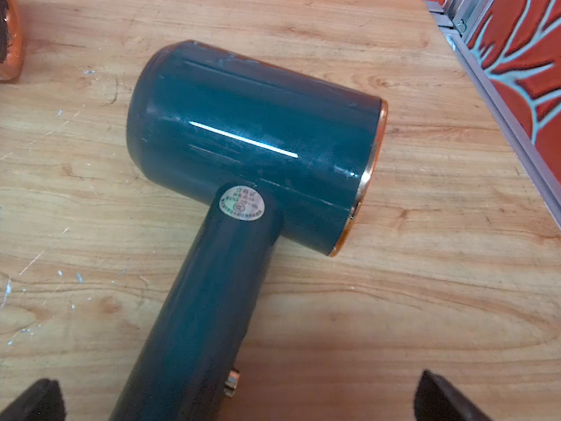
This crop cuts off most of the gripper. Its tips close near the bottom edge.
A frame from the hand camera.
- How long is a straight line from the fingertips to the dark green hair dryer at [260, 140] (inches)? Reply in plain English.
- Straight-line range from the fingertips to the dark green hair dryer at [260, 140]: 3.5 inches.
